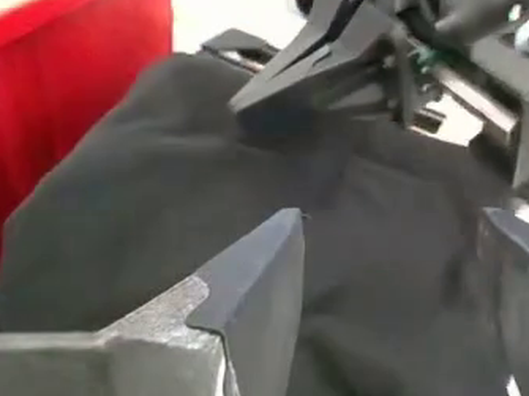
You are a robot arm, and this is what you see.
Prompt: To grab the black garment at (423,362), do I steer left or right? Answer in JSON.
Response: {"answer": "right"}

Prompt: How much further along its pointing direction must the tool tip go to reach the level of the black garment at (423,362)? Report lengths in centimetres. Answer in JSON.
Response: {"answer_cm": 9.6}

